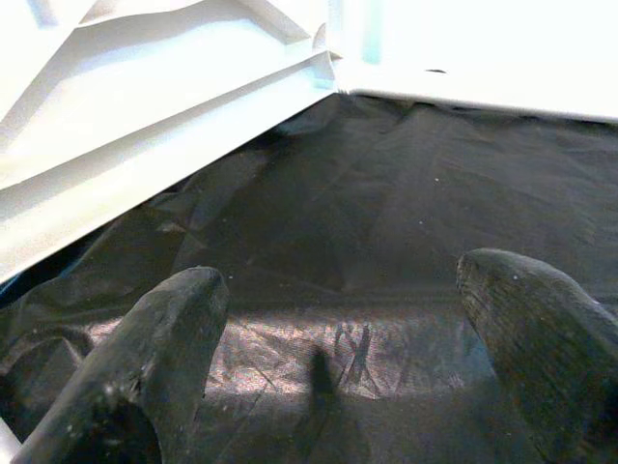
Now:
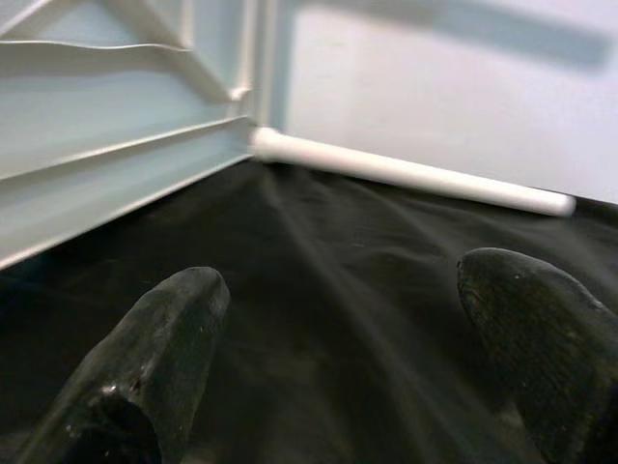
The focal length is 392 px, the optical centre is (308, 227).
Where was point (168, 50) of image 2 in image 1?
out of view
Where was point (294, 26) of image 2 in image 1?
out of view
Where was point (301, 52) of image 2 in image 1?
out of view
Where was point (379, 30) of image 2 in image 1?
out of view
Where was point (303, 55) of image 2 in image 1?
out of view
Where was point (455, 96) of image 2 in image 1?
out of view
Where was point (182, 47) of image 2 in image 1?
out of view
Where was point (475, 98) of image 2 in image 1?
out of view
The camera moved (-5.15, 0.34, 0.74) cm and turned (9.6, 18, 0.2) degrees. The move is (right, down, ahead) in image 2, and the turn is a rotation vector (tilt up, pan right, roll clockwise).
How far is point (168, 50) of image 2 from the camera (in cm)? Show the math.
In image 1: out of view, so can't triangulate
Depth by eye ≈ 33.5 cm
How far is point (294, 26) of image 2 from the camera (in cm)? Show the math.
In image 1: out of view, so can't triangulate
Depth by eye ≈ 53.5 cm
